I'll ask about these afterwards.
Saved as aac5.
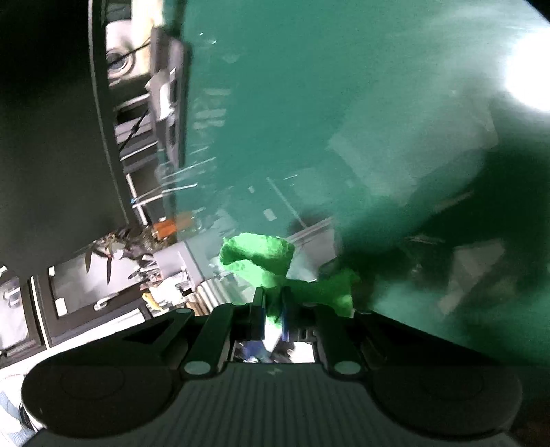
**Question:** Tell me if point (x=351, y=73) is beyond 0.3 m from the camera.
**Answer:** No

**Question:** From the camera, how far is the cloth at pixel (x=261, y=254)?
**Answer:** ~0.142 m

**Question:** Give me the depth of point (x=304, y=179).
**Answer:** ~0.187 m

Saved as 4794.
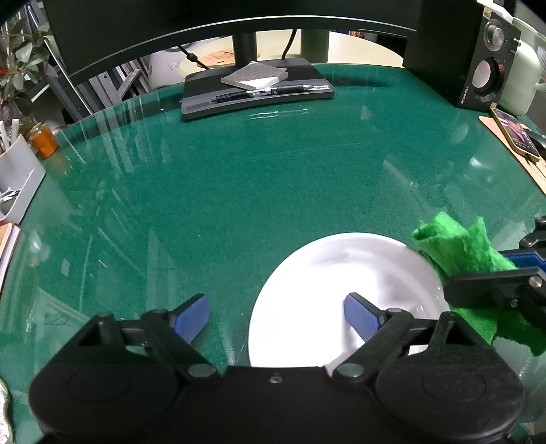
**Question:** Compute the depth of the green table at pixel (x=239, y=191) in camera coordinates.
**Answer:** ~0.229 m

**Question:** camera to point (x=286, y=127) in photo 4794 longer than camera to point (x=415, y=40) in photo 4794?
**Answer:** No

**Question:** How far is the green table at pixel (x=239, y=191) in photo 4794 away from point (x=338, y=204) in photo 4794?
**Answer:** ~0.089 m

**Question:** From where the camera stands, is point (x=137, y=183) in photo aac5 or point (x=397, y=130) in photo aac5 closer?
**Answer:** Point (x=397, y=130) in photo aac5

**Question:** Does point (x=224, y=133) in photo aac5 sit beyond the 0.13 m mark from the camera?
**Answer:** Yes

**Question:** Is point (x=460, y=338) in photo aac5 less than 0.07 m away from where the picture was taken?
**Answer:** No

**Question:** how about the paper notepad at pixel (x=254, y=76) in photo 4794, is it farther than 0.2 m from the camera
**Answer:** Yes

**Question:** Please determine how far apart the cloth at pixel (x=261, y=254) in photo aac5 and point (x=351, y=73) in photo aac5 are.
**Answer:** ~0.115 m

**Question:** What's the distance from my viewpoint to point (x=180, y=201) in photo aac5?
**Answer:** ~0.534 m

